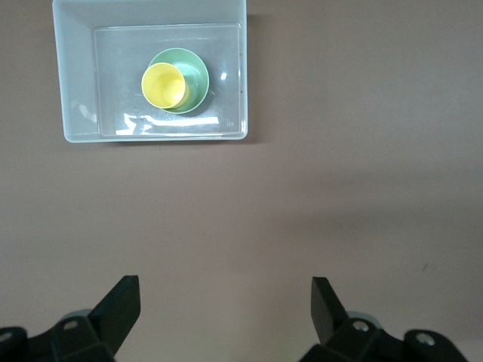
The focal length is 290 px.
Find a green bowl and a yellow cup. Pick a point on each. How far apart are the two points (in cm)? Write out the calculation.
Green bowl: pixel (190, 64), depth ~ 57.5 cm
Yellow cup: pixel (164, 88), depth ~ 52.4 cm
Offset in the image plane ~ 7.4 cm
Depth offset = 57.5 - 52.4 = 5.1 cm
Distance = sqrt(offset in the image plane**2 + depth offset**2) = sqrt(7.4**2 + 5.1**2) = 9.0 cm
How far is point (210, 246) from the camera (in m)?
0.621
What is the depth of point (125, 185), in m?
0.610
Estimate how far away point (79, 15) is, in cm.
51.9
